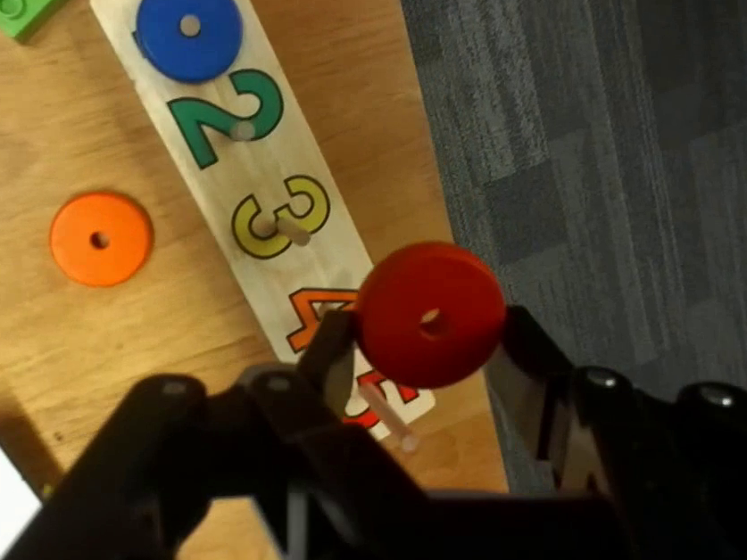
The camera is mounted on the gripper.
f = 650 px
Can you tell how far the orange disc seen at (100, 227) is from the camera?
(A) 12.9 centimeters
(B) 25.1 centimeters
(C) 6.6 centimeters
B
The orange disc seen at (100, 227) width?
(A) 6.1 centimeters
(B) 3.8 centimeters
B
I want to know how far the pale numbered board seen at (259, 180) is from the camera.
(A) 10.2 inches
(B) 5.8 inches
A
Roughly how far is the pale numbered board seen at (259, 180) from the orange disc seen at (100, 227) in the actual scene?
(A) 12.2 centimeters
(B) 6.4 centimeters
B
